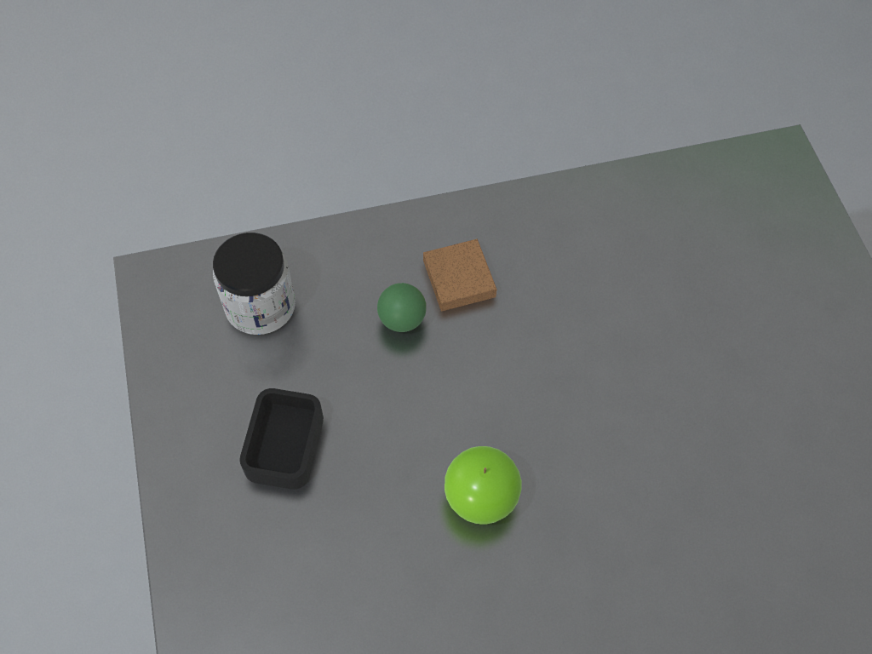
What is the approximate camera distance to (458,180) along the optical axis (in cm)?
235.2

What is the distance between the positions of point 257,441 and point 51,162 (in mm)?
1519

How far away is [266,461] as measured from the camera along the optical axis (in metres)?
1.106

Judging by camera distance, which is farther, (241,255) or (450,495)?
(241,255)

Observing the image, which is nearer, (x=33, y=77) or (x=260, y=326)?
(x=260, y=326)

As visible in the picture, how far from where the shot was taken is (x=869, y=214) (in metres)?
2.318

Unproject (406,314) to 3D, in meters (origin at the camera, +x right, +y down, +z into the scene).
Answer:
(-0.033, -0.014, 1.145)

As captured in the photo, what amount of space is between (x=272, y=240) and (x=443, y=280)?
207 millimetres

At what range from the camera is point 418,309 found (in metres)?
1.151

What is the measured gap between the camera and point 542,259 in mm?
1239

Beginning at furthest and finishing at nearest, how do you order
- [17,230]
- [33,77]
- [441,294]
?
[33,77] → [17,230] → [441,294]

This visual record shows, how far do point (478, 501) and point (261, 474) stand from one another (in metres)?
0.231

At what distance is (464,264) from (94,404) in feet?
3.779

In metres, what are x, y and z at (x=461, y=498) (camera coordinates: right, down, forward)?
(0.026, 0.174, 1.028)

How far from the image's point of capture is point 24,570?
190.6cm

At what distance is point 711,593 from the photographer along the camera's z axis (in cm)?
104.5

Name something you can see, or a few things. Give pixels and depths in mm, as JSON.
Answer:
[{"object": "jar", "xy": [254, 283], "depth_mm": 1101}, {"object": "ball", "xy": [401, 307], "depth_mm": 1143}]

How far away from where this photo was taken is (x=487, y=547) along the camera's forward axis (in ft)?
3.497
